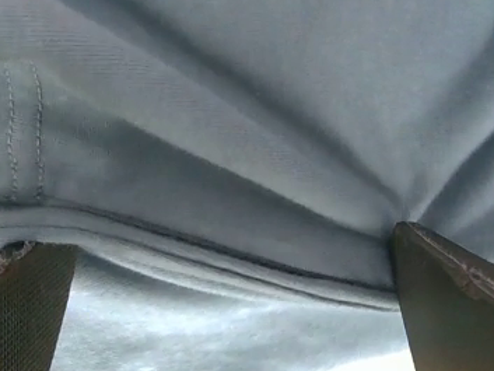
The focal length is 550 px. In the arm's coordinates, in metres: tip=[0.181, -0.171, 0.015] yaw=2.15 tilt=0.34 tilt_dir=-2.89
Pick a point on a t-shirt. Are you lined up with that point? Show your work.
T-shirt: pixel (198, 58)
Spot straight below the gripper: (235, 236)
Gap right in the picture ≈ -0.008 m
Gap up in the picture ≈ 0.050 m
Picture right, in the arm's axes = (cos(yaw), sin(yaw)) = (cos(2.15), sin(2.15)) = (-0.547, 0.837)
Picture up, in the arm's axes = (-sin(yaw), cos(yaw)) = (-0.837, -0.547)
Move = gap right × picture right + gap up × picture up = -0.008 × (-0.547, 0.837) + 0.050 × (-0.837, -0.547) = (-0.037, -0.034) m
New position = tip + move = (0.181, -0.171) + (-0.037, -0.034) = (0.144, -0.205) m
Distance to move = √((-0.037)² + (-0.034)²) = 0.050 m
Lined up (within 0.02 m)? 0.050 ≥ 0.02, so no
